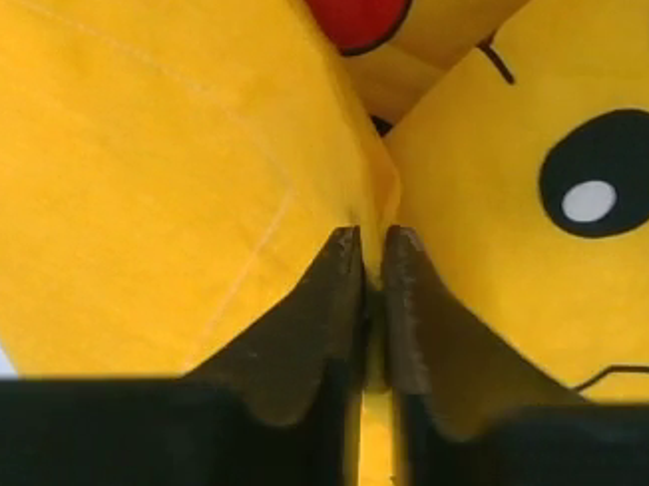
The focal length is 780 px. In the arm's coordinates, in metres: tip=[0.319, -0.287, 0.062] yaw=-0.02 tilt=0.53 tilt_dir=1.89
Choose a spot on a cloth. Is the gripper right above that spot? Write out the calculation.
Cloth: pixel (120, 168)
Spot straight below the gripper: (392, 208)
Error right in the image ~ -0.075 m
Error up in the image ~ -0.005 m (measured parallel to the ground, though from here the point appears above the landing spot)
Image right, in the arm's axes = (cos(yaw), sin(yaw)) = (cos(-0.02), sin(-0.02)) = (1.000, -0.020)
Image up, in the arm's axes = (-sin(yaw), cos(yaw)) = (0.020, 1.000)
Move = error right * image right + error up * image up = -0.075 * (1.000, -0.020) + (-0.005) * (0.020, 1.000) = (-0.075, -0.004) m
Goal = tip + move = (0.319, -0.287) + (-0.075, -0.004) = (0.244, -0.291) m
Length of the move = sqrt((-0.075)**2 + (-0.004)**2) = 0.075 m
Lined up (within 0.02 m)? 0.075 >= 0.02, so no
